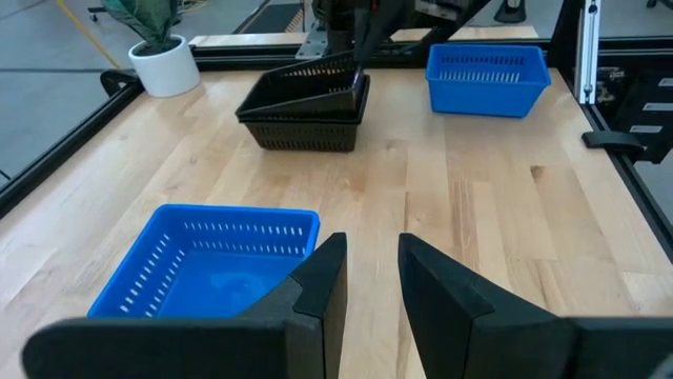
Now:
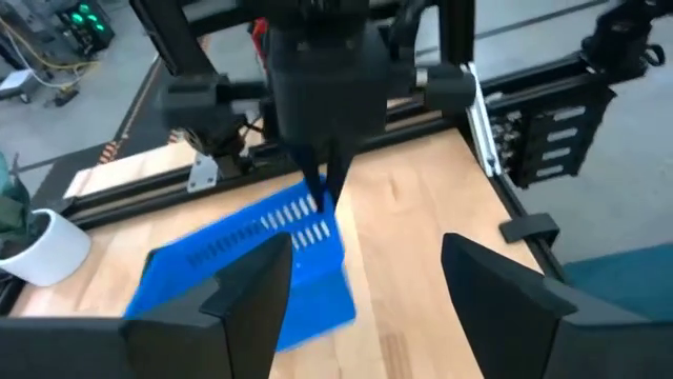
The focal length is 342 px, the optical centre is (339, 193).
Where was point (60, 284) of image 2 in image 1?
[165, 101]
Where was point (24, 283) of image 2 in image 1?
[141, 91]
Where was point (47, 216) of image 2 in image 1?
[180, 41]
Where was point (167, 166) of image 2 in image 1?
[280, 42]
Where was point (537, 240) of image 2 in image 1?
[619, 154]
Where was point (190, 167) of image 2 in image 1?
[300, 45]
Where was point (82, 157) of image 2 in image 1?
hidden
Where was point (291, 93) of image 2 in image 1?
moved
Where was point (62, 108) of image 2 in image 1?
hidden
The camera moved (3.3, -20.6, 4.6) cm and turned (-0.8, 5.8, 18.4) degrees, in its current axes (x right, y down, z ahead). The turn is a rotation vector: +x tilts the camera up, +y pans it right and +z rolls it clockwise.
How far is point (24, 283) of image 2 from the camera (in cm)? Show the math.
In image 1: (141, 91)
Lens distortion: small
Corrected for the turn = (141, 91) rotated by (0.8, -5.8, -18.4) degrees = (66, 157)
Disparity in y = 157 - 283 = -126 px
Pixels from centre = 157 - 193 = -36 px
Depth = (focal length * move down - pixels from centre * move ahead) / disparity = (342 * (-20.6) - (-36) * 4.6) / (-126) = (-7045.2 - (-165.6)) / (-126) = -6879.6 / (-126) = 54.6 cm
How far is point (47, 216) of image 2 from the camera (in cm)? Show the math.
In image 1: (180, 41)
Lens distortion: small
Corrected for the turn = (180, 41) rotated by (0.8, -5.8, -18.4) degrees = (91, 93)
Disparity in y = 93 - 216 = -123 px
Pixels from centre = 93 - 193 = -100 px
Depth = (focal length * move down - pixels from centre * move ahead) / disparity = (342 * (-20.6) - (-100) * 4.6) / (-123) = (-7045.2 - (-460)) / (-123) = -6585.2 / (-123) = 53.5 cm
